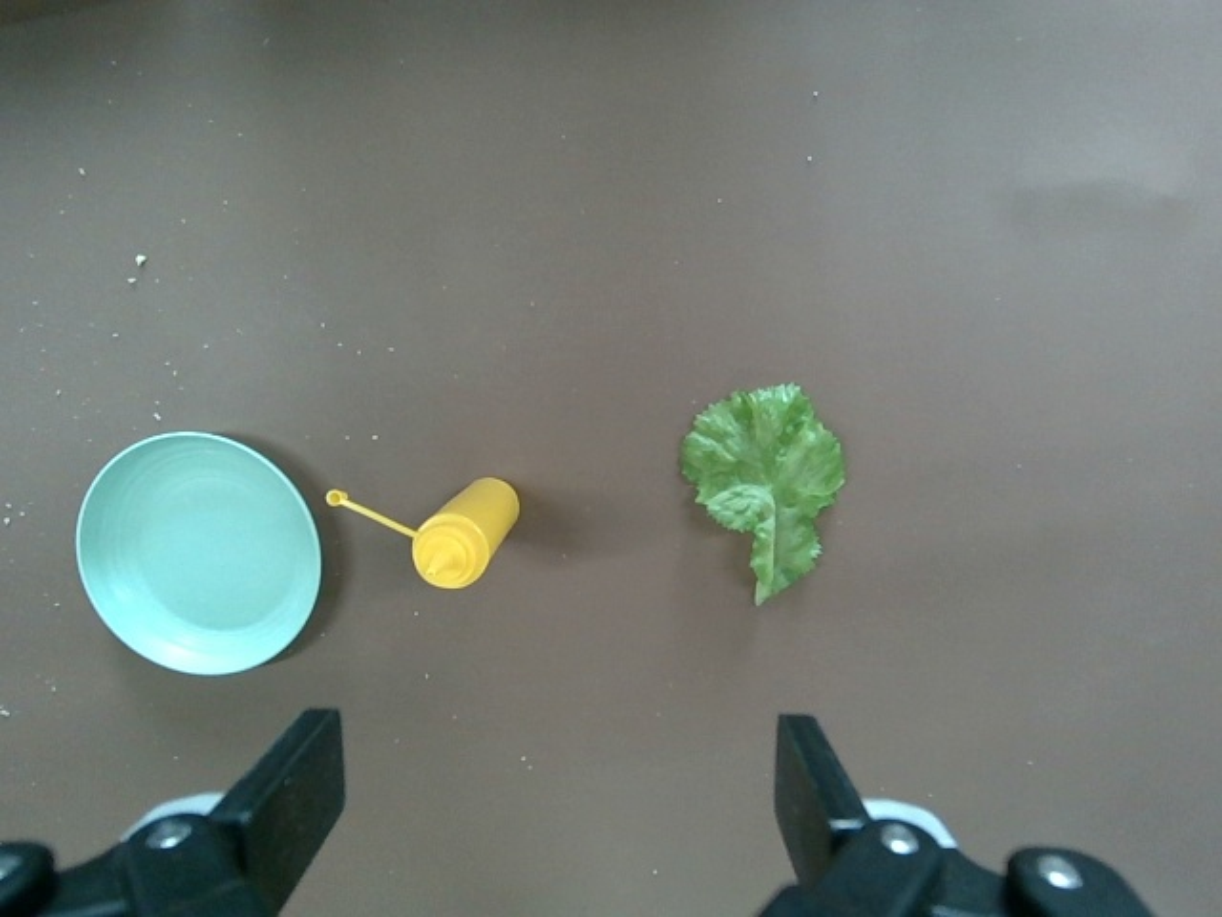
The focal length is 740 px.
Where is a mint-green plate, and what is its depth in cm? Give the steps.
Location: (197, 535)
Edge pixels: (77, 553), (319, 553)
Apparent size = 319 − 77 = 242 px
Physical size ≈ 19.5 cm
Distance = focal length × physical size ÷ apparent size = 740 × 19.5 ÷ 242 = 59.6 cm
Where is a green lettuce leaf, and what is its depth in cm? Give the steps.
Location: (760, 463)
Edge pixels: (726, 399), (816, 556)
Apparent size = √((816 − 726)² + (556 − 399)²) = 181 px
Physical size ≈ 14.2 cm
Distance = focal length × physical size ÷ apparent size = 740 × 14.2 ÷ 181 = 58.1 cm
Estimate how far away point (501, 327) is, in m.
0.572
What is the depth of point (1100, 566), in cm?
57.9
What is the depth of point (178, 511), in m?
0.595
